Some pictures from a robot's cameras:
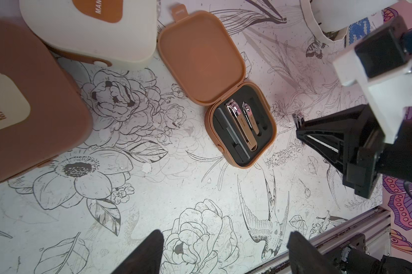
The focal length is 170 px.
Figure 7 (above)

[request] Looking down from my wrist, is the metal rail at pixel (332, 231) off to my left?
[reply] no
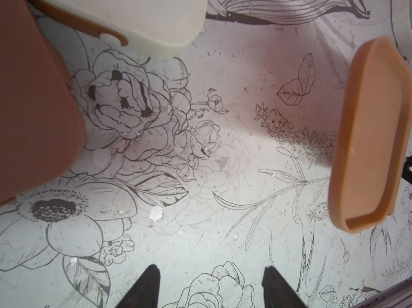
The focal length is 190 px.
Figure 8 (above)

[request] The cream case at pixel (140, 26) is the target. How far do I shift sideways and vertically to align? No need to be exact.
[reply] left 4 cm and up 11 cm
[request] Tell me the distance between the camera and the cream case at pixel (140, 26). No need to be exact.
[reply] 11 cm
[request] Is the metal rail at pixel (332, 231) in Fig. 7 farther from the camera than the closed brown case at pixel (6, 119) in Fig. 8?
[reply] yes
